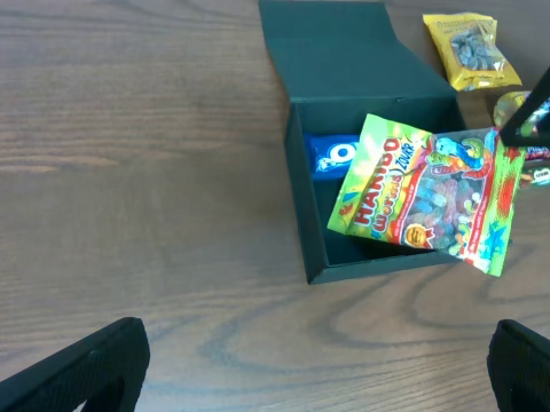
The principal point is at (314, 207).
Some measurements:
1. To reach the blue biscuit pack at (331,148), what x, y, z offset in centimetres should be added to the fingertip position? Axes are the camera's: x right, y up, z backward.
(2.0, 10.1, -32.9)
2. Estimate the offset from the camera to the candy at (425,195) in centimetres, expressed along x right, y up, z backward.
(11.0, 1.2, -36.9)
